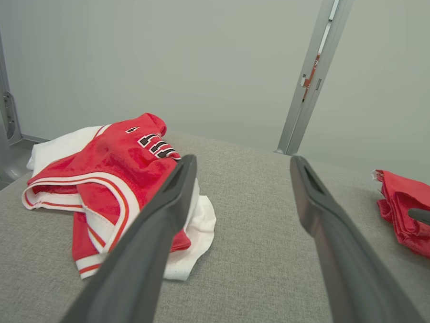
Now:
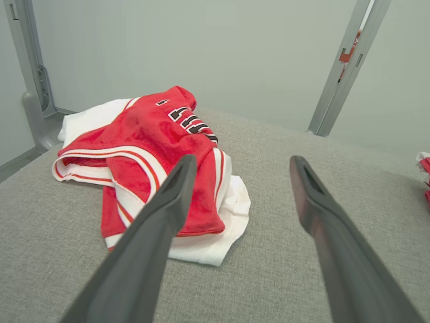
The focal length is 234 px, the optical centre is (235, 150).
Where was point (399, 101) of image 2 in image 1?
[355, 120]
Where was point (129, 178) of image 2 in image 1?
[99, 203]
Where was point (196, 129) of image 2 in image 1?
[164, 154]
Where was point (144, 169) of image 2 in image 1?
[114, 194]
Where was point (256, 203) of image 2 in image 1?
[222, 220]
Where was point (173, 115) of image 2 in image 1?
[142, 141]
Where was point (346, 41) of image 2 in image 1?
[306, 67]
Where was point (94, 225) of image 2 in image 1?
[65, 250]
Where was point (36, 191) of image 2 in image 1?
[5, 220]
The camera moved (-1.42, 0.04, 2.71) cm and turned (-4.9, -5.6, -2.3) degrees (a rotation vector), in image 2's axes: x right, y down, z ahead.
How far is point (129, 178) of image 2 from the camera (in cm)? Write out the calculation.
Match in image 1: (99, 203)
Lens distortion: small
With the camera's turn undone = (99, 203) rotated by (4.9, 5.6, 2.3) degrees = (128, 176)
Parallax in y = 176 - 178 = -2 px, too small to triangulate
Depth by eye ≈ 22.4 cm
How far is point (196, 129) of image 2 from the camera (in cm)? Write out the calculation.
Match in image 1: (164, 154)
Lens distortion: small
With the camera's turn undone = (164, 154) rotated by (4.9, 5.6, 2.3) degrees = (188, 132)
Parallax in x = 188 - 196 = -8 px, too small to triangulate
Depth by eye ≈ 25.9 cm
